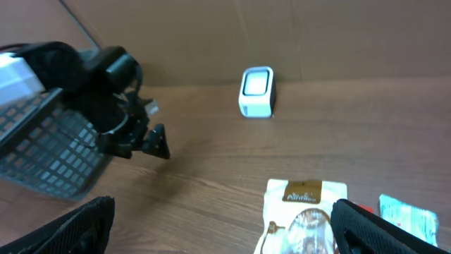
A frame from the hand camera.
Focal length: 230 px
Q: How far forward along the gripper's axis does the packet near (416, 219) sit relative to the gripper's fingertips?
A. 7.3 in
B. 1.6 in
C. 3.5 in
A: A
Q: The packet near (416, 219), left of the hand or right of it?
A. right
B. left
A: A
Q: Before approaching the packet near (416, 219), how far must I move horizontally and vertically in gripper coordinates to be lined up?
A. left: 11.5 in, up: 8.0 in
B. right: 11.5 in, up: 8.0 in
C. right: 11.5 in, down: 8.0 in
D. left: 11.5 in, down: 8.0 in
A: C
